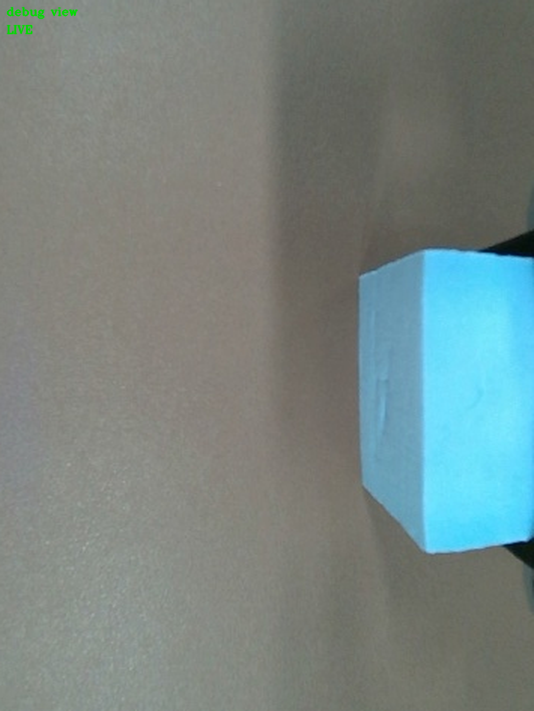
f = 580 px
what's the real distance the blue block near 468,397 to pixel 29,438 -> Approximately 11.5 centimeters.
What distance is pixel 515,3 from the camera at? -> Approximately 17.6 centimeters.
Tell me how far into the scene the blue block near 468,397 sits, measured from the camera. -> Approximately 11.3 centimeters.
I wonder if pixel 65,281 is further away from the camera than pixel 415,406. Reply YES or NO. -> YES.
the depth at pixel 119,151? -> Approximately 16.4 centimeters.
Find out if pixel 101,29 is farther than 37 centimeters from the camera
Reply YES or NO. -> NO.
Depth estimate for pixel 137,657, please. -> Approximately 16.3 centimeters.
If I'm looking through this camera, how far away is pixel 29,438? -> Approximately 16.1 centimeters.
